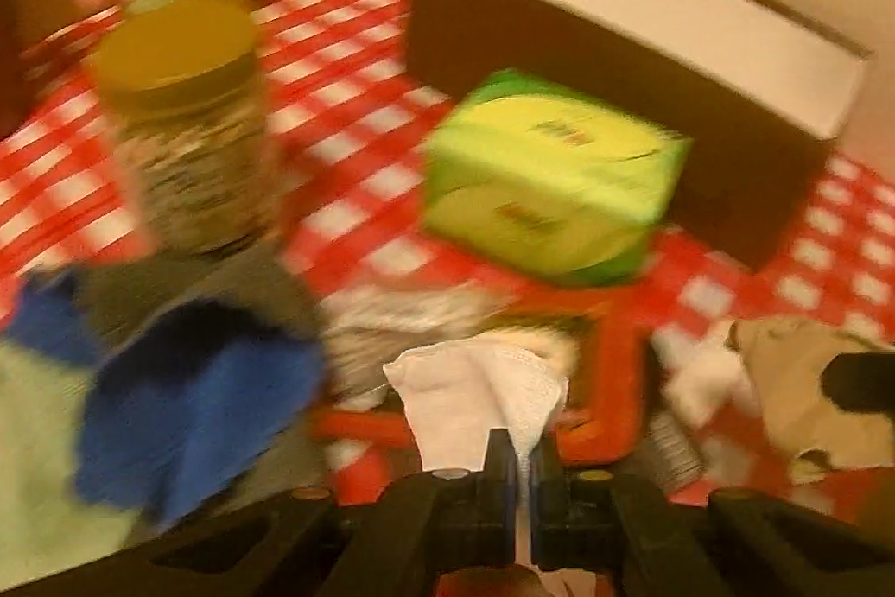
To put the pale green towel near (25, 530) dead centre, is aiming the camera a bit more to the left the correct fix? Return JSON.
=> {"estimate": "yes"}
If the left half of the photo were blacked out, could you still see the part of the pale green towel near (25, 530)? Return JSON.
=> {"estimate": "no"}
